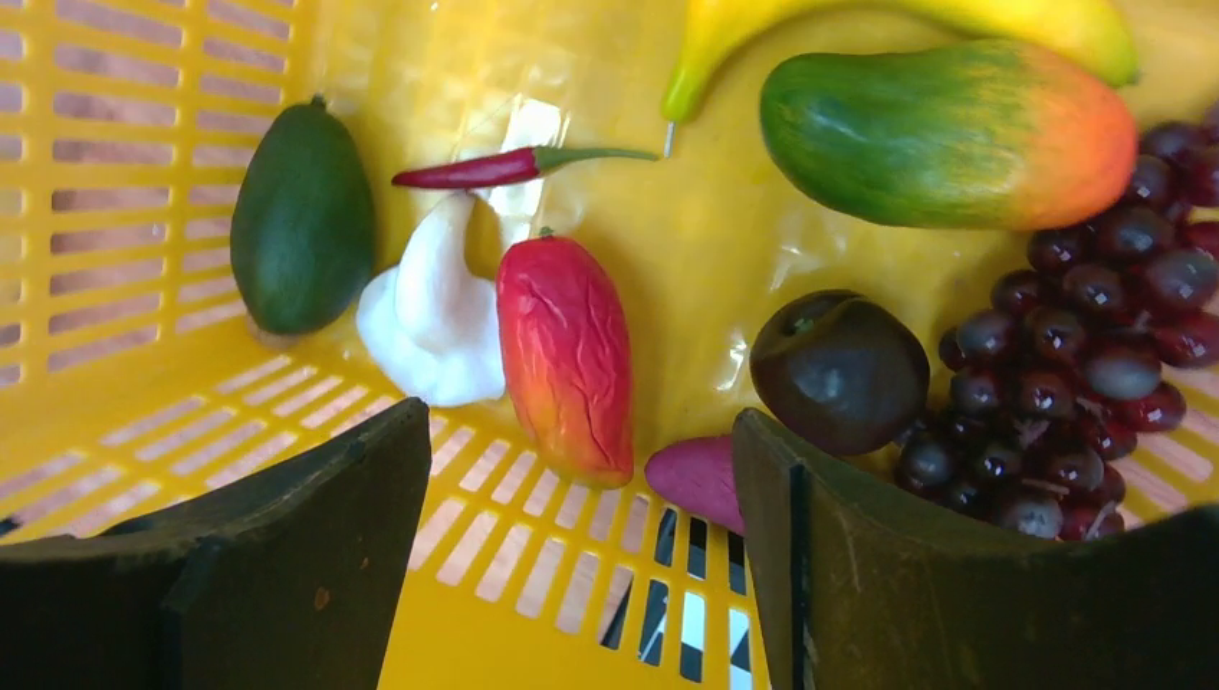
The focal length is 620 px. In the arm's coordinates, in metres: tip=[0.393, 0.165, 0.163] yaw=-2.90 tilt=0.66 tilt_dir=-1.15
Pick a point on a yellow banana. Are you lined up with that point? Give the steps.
Yellow banana: at (1077, 28)
Spot straight below the gripper: (629, 324)
Gap right in the picture: about 0.149 m
Gap up in the picture: about 0.104 m
Picture right, in the arm's axes = (cos(yaw), sin(yaw)) = (cos(-2.90), sin(-2.90)) = (-0.971, -0.239)
Picture up, in the arm's axes = (-sin(yaw), cos(yaw)) = (0.239, -0.971)
Move = gap right * picture right + gap up * picture up = 0.149 * (-0.971, -0.239) + 0.104 * (0.239, -0.971) = (-0.120, -0.137) m
New position = tip + move = (0.393, 0.165) + (-0.120, -0.137) = (0.273, 0.028) m
Distance to move = sqrt((-0.120)^2 + (-0.137)^2) = 0.182 m
Lined up (within 0.02 m)? 0.182 >= 0.02, so no
